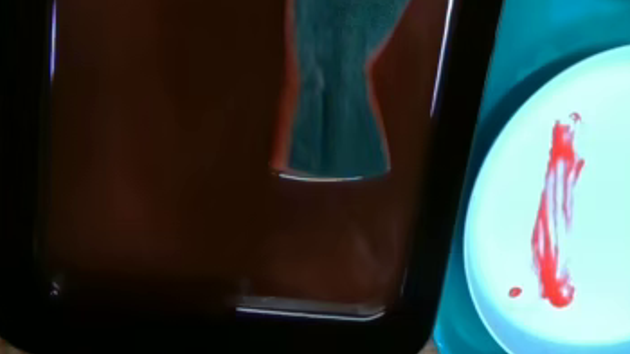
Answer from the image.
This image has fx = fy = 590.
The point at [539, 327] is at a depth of 0.31m.
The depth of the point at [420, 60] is 0.27m.
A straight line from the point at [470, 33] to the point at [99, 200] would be 0.18m long.
